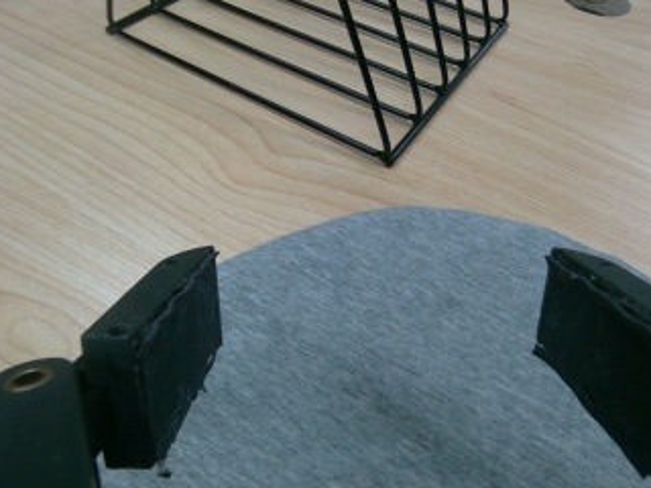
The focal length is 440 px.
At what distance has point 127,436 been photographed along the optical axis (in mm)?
69

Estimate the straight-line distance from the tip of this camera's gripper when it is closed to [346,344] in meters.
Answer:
0.04

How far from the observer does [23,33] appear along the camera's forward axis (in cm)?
25.9

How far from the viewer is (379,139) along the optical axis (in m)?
0.22

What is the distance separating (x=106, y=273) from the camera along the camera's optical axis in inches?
6.61

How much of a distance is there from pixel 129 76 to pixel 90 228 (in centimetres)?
10.4

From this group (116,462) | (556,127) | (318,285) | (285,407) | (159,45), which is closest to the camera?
(116,462)

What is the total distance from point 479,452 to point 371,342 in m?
0.05

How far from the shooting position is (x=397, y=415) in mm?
136

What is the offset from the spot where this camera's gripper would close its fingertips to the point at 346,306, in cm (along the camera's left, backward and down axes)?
(0.5, -4.4, 1.3)

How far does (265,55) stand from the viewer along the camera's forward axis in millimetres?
250

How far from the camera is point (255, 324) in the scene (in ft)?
0.49

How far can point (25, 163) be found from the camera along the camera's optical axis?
199 mm

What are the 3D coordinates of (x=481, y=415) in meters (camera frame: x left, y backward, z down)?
(-0.049, -0.137, 0.054)

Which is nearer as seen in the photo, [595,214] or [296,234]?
[296,234]

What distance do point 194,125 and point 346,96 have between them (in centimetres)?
8.0

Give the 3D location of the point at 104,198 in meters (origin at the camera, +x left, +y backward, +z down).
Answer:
(0.093, -0.189, -0.019)

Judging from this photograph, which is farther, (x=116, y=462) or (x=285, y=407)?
(x=285, y=407)

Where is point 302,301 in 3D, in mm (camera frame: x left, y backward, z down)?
(8, -154, 20)

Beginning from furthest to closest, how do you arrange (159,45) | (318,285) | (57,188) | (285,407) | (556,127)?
(159,45) → (556,127) → (57,188) → (318,285) → (285,407)

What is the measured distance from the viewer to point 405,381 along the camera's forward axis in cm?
14.2

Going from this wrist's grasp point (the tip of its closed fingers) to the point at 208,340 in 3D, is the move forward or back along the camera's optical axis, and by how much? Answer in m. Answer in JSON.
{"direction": "back", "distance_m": 0.017}

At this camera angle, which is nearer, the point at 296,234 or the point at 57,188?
the point at 296,234

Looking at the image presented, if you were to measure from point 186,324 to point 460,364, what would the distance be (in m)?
0.10

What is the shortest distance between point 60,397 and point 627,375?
85 mm

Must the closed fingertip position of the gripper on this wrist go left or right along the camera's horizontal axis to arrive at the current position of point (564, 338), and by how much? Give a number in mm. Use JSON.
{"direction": "right", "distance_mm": 35}

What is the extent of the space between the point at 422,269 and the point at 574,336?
0.09 m
